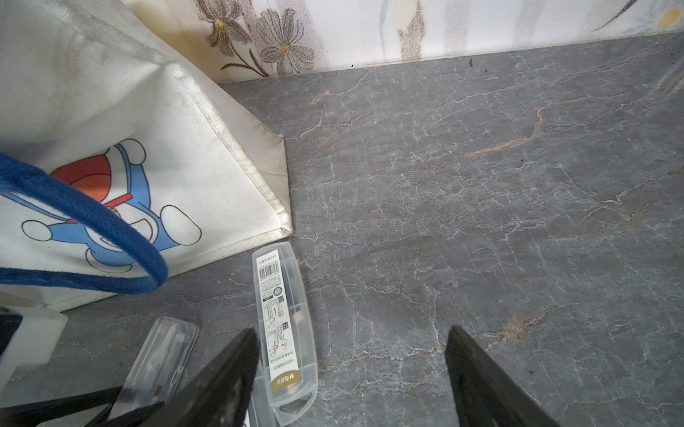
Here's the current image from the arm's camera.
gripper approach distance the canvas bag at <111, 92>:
3.7 inches
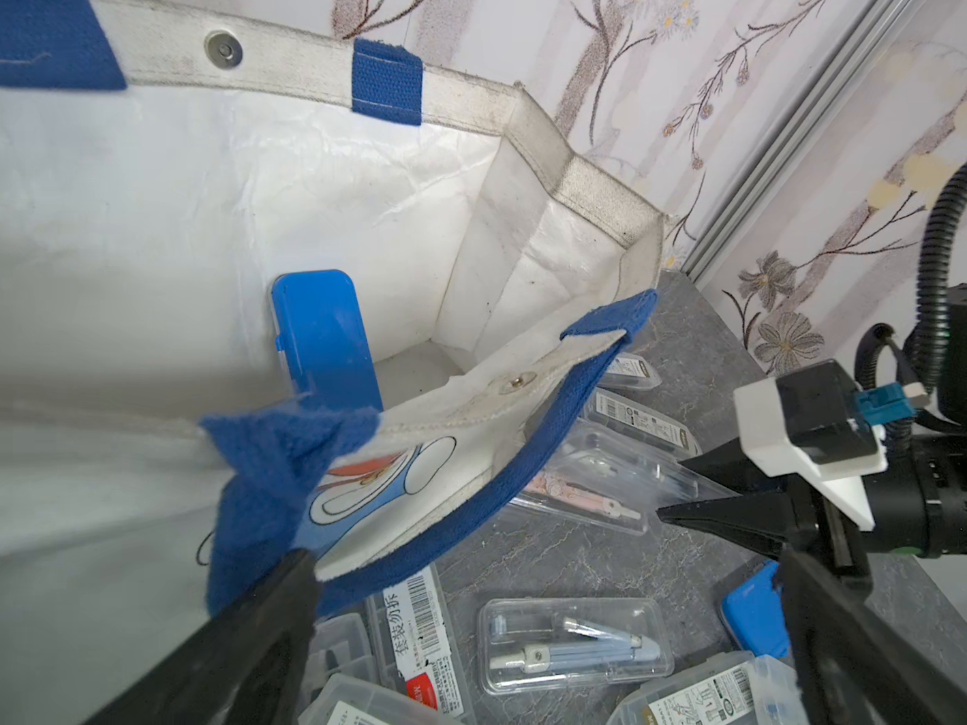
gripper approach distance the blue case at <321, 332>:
7.2 inches
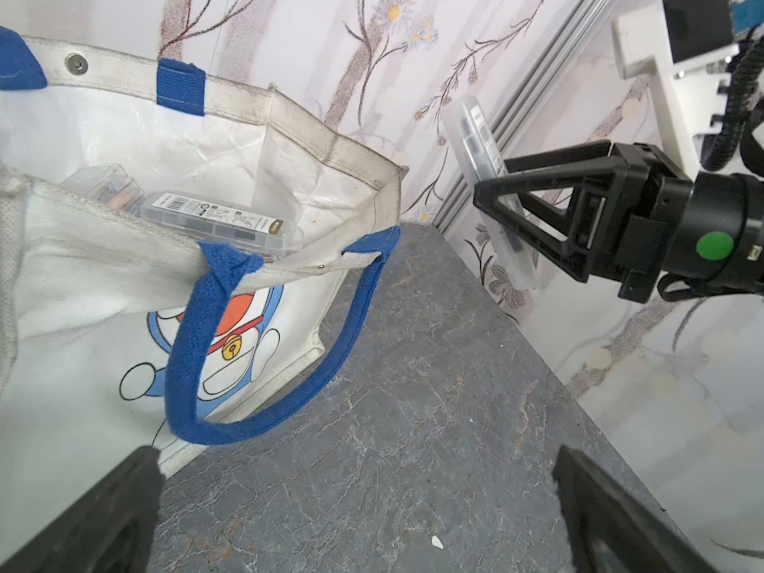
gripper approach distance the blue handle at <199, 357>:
3.1 inches
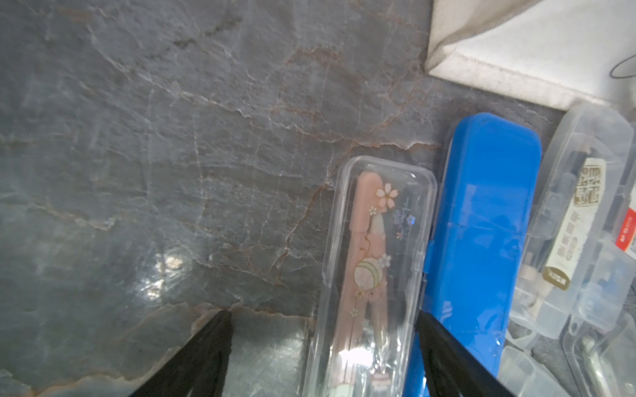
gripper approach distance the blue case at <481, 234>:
1.0 inches
